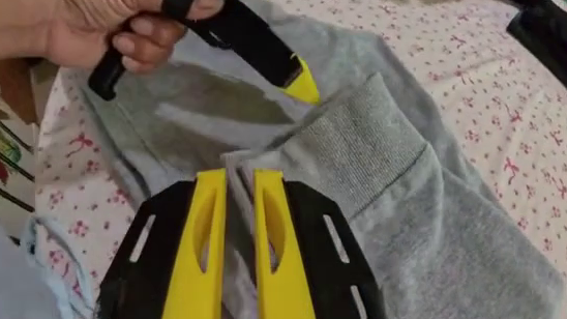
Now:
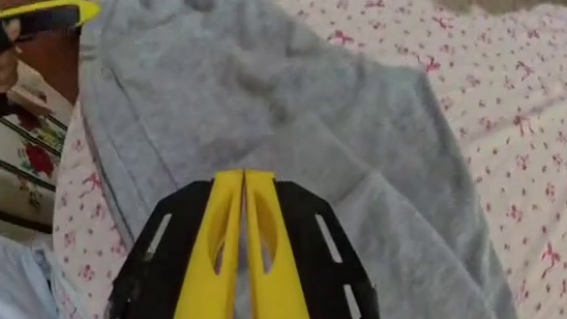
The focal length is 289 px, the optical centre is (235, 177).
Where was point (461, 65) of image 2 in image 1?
[407, 38]
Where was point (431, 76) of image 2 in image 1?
[386, 42]
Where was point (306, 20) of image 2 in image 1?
[278, 4]
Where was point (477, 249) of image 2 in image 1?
[451, 153]
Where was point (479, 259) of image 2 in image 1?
[455, 160]
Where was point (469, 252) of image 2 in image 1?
[445, 156]
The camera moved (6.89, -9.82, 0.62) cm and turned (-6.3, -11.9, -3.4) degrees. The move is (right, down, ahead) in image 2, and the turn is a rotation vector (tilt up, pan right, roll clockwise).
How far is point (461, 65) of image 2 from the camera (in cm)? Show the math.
In image 1: (407, 38)
Lens distortion: too large to triangulate
Depth ≈ 28.9 cm
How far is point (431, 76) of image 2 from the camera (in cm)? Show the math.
In image 1: (386, 42)
Lens distortion: too large to triangulate
Depth ≈ 29.4 cm
